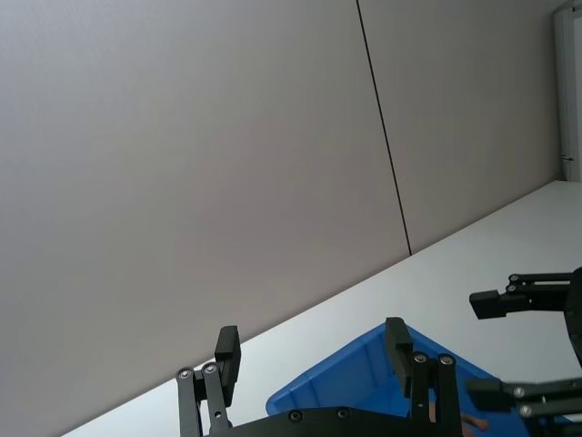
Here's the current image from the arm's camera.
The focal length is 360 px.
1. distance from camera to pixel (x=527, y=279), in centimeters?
About 23.4 cm.
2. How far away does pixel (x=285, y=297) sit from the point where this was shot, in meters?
About 0.603 m.
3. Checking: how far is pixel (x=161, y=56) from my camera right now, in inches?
About 18.5 in.
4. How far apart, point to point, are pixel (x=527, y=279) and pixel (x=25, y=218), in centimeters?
About 52.9 cm.
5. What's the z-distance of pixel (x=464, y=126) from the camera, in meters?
About 0.683 m.
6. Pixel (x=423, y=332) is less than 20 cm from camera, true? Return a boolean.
False
